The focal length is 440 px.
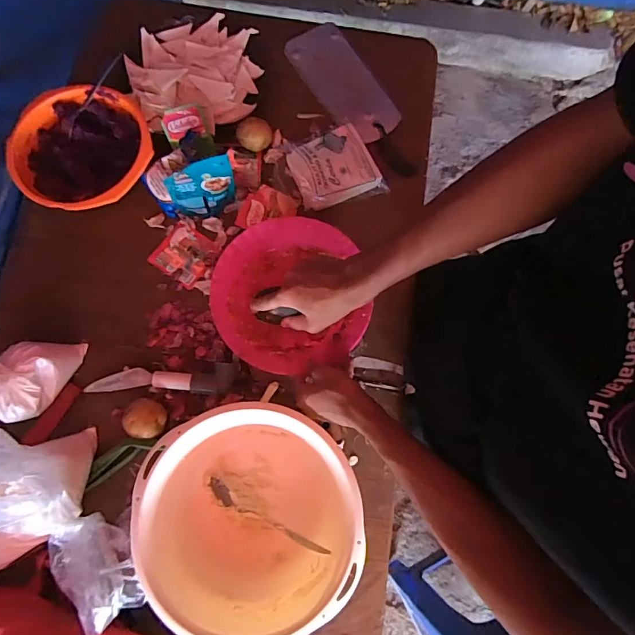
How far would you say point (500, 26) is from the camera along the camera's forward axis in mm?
1540

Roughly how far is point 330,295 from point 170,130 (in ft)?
1.268

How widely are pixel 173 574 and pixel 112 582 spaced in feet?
0.208

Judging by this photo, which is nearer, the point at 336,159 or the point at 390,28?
the point at 336,159

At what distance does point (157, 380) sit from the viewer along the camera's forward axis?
601 millimetres

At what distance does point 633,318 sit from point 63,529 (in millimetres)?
577

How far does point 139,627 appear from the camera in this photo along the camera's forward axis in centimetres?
52.8

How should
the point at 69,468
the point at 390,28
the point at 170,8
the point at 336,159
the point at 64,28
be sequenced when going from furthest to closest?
the point at 390,28 > the point at 64,28 > the point at 170,8 > the point at 336,159 > the point at 69,468

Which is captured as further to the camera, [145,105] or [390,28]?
[390,28]

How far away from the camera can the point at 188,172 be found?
576mm

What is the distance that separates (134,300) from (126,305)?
1.4 centimetres

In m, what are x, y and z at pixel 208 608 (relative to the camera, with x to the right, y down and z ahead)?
(-0.121, 0.322, 0.501)

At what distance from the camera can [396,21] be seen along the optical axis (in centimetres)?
153.0

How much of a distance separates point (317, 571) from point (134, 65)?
78.9 cm

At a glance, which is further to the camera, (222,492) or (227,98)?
(227,98)

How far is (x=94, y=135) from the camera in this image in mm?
654

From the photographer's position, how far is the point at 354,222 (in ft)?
2.210

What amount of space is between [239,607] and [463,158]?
154.6cm

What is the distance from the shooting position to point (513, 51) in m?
1.575

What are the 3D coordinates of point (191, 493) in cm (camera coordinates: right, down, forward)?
(-16.3, 22.7, 57.8)

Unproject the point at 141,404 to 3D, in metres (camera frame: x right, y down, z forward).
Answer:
(-0.229, 0.112, 0.580)

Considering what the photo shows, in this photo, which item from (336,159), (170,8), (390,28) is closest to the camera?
(336,159)

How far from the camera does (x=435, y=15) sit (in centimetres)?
153.9
